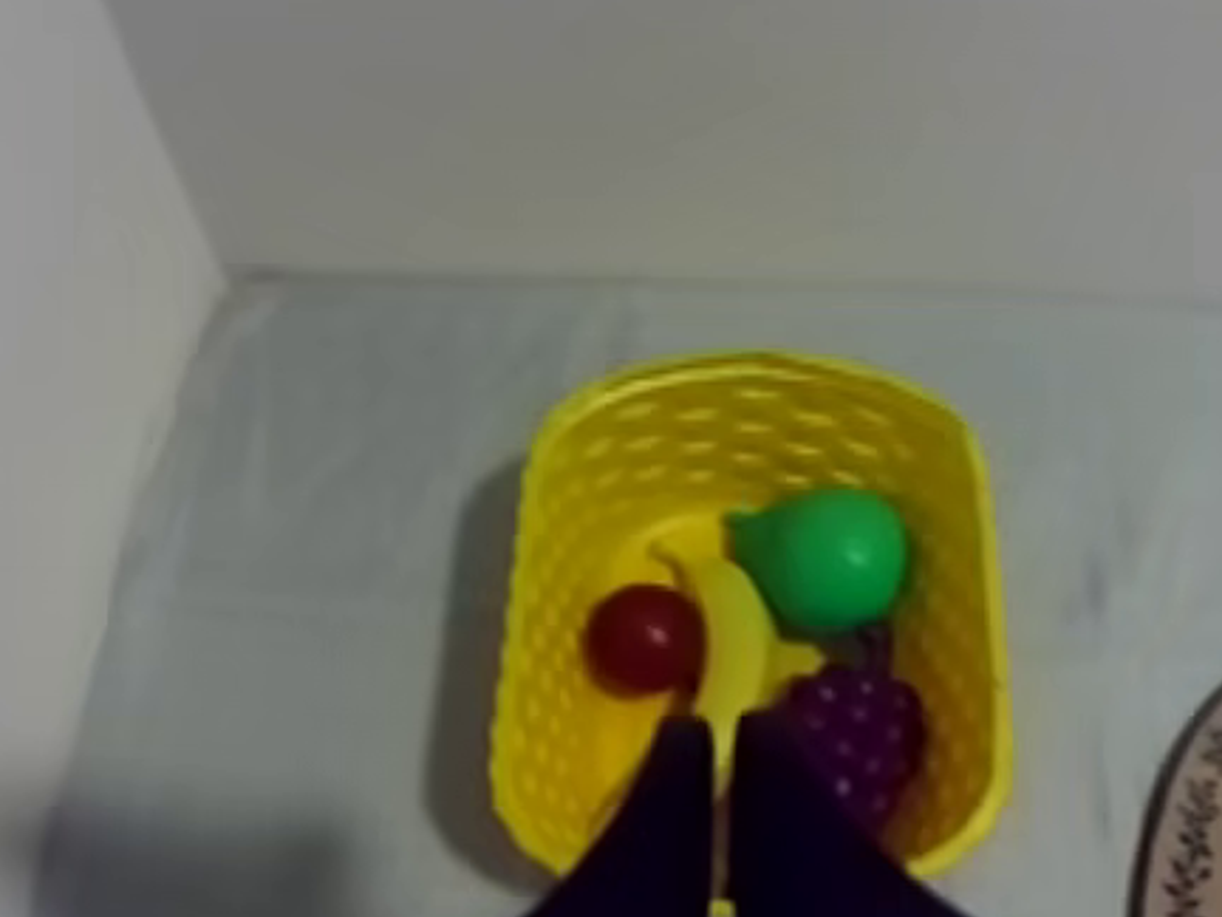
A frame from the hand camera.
Query: Set the gripper width for the small red fruit at (646,618): how wide is it? Report lengths in centimetres.
Result: 5.1 cm
Query: Estimate the camera's range to the yellow basket at (705,434). Report lengths in centimetres.
Result: 49.9 cm
